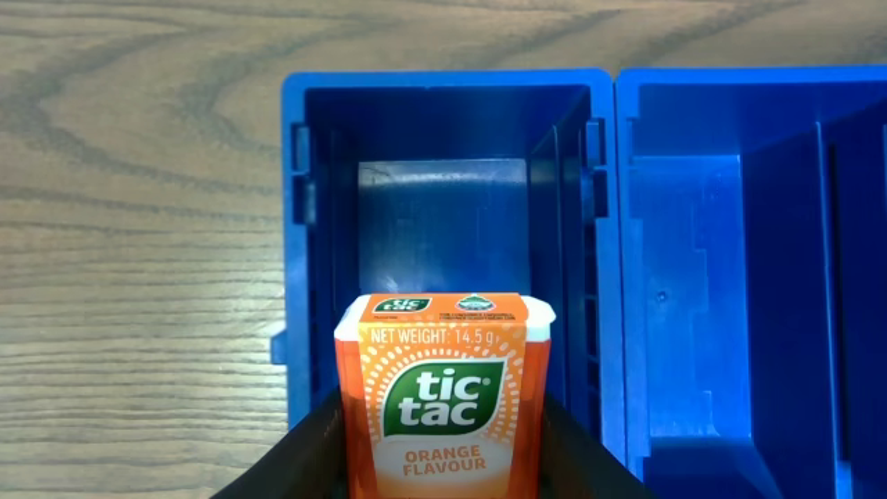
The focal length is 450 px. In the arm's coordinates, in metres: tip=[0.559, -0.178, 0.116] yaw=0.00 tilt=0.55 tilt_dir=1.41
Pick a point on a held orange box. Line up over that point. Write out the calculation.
Held orange box: pixel (446, 404)
Where the gripper would land: (434, 416)
Error right in the image: about 0.002 m
Error up in the image: about 0.009 m
Image right, in the arm's axes = (cos(yaw), sin(yaw)) = (cos(0.00), sin(0.00)) = (1.000, 0.000)
Image up, in the arm's axes = (-sin(yaw), cos(yaw)) = (0.000, 1.000)
Move = error right * image right + error up * image up = 0.002 * (1.000, 0.000) + 0.009 * (0.000, 1.000) = (0.002, 0.009) m
New position = tip + move = (0.559, -0.178) + (0.002, 0.009) = (0.561, -0.169) m
Distance to move = sqrt(0.002^2 + 0.009^2) = 0.009 m
Lined up to begin with (within 0.02 m)? 0.009 < 0.02, so yes
